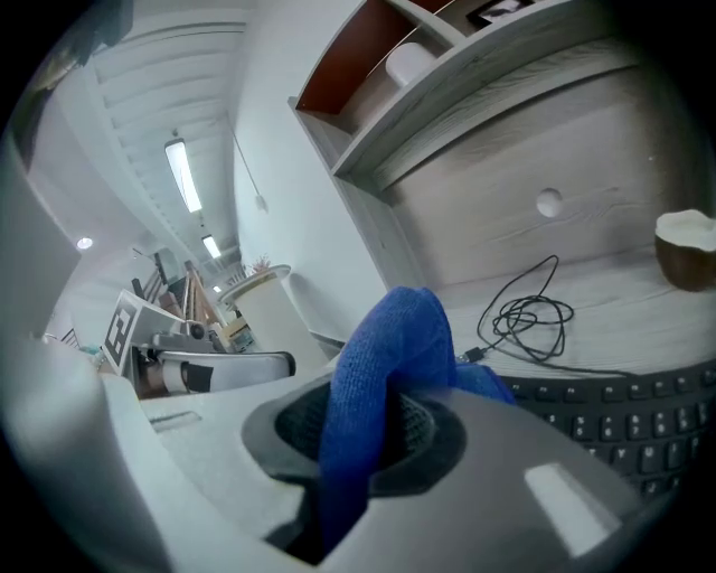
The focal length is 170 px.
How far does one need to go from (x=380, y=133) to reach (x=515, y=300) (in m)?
0.338

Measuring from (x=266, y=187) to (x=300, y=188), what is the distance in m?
0.493

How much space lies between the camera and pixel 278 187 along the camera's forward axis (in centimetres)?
89.2

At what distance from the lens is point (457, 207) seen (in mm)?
299

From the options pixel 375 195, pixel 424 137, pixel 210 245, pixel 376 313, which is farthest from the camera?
pixel 210 245

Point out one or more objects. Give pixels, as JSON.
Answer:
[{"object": "blue cloth", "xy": [382, 359]}]

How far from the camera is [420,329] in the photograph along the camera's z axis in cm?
9.7

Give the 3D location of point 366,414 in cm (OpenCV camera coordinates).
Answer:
(0.3, 6.3, 7.0)

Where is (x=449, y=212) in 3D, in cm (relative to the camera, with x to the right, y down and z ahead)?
(18.7, -15.3, 31.4)

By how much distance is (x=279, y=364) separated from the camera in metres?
0.111

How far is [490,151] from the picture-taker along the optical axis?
0.204m

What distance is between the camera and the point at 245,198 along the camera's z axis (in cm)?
147.9

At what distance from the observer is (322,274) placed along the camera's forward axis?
979 mm

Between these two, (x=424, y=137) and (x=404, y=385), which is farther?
(x=424, y=137)

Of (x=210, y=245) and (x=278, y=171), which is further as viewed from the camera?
(x=210, y=245)

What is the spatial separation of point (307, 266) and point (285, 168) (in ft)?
1.984

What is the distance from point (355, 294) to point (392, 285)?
49.9 centimetres

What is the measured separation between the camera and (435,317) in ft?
0.334
